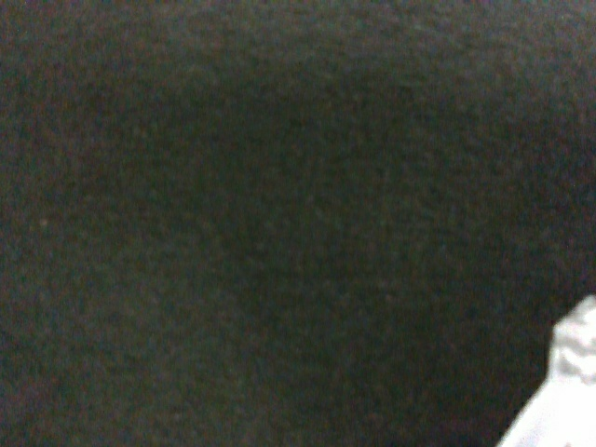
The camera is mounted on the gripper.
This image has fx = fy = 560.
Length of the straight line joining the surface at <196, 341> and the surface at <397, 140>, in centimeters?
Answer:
3.8 centimeters.
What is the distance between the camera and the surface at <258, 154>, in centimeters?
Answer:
7.7 centimeters.
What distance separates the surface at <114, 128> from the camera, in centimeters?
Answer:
7.7 centimeters.
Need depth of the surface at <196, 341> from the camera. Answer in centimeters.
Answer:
7.7 centimeters.
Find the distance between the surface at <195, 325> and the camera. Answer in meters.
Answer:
0.077 meters.
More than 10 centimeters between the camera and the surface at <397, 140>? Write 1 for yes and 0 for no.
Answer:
0
